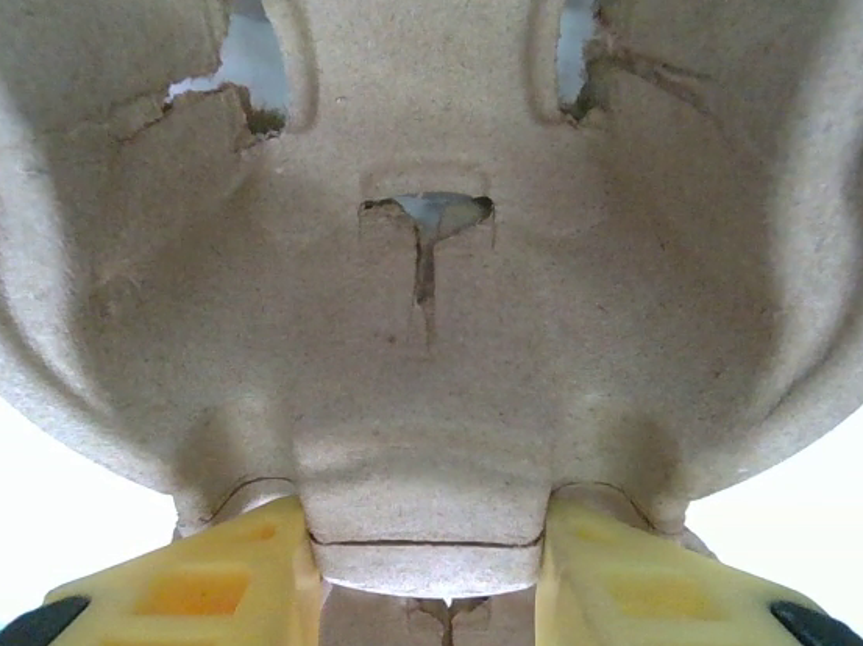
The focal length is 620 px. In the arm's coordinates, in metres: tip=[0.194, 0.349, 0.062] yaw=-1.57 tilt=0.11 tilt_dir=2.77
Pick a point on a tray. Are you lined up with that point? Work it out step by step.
Tray: at (423, 331)
Going straight down, the gripper lands at: (428, 534)
Gap right in the picture ≈ -0.001 m
Gap up in the picture ≈ 0.028 m
Picture right, in the arm's axes = (cos(yaw), sin(yaw)) = (cos(-1.57), sin(-1.57)) = (0.001, -1.000)
Picture up, in the arm's axes = (-sin(yaw), cos(yaw)) = (1.000, 0.001)
Move = gap right × picture right + gap up × picture up = -0.001 × (0.001, -1.000) + 0.028 × (1.000, 0.001) = (0.028, 0.001) m
New position = tip + move = (0.194, 0.349) + (0.028, 0.001) = (0.222, 0.350) m
Distance to move = √(0.028² + 0.001²) = 0.028 m
Lined up (within 0.02 m)? 0.028 ≥ 0.02, so no
